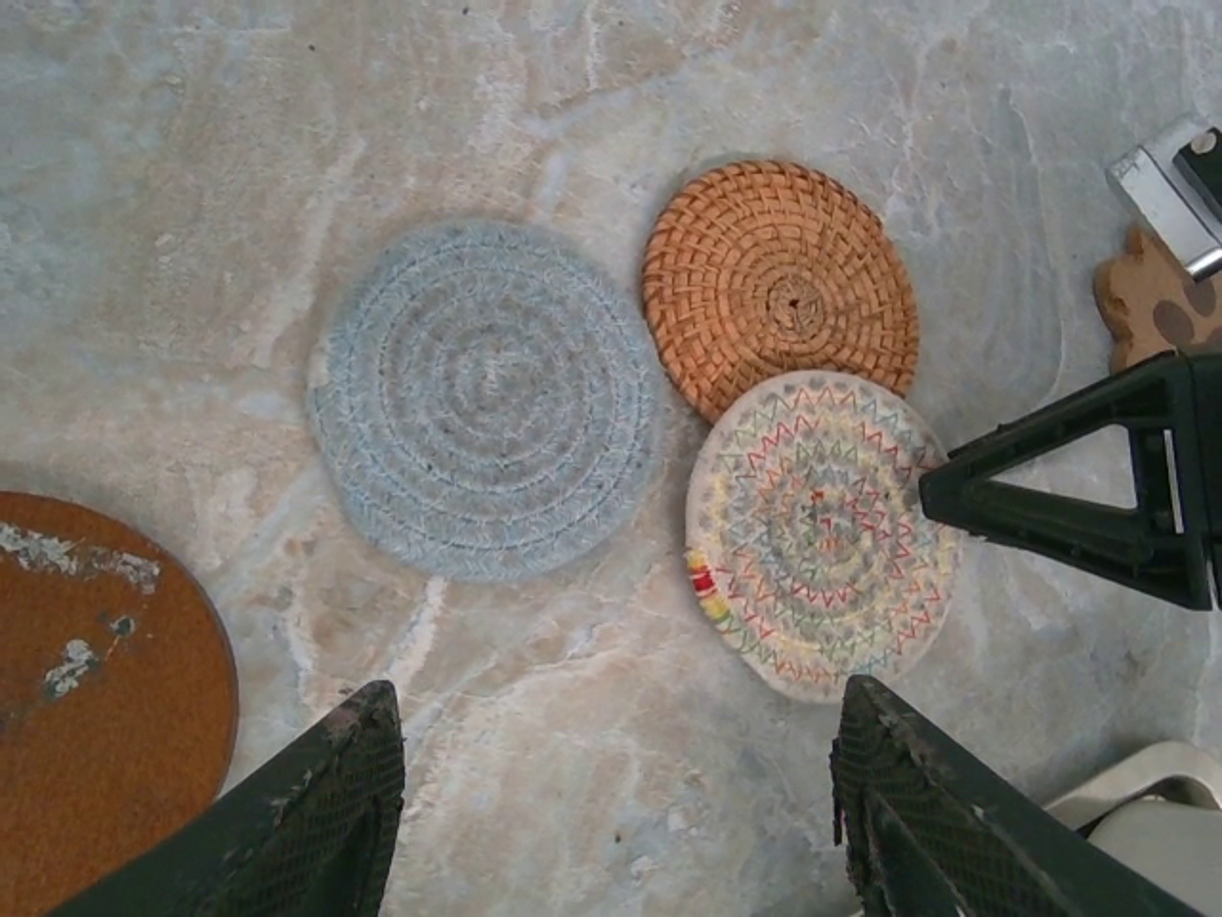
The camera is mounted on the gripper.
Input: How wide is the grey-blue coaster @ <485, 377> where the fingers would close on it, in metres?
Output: Best guess: 0.101 m.
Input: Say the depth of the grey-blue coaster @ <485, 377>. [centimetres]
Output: It's about 22.0 cm away.
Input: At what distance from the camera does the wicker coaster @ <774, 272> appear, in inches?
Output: Close to 10.2 in.
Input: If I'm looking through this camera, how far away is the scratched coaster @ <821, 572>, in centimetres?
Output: 24.1 cm, roughly.
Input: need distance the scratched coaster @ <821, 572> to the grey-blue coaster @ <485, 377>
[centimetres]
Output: My estimate is 12.3 cm.
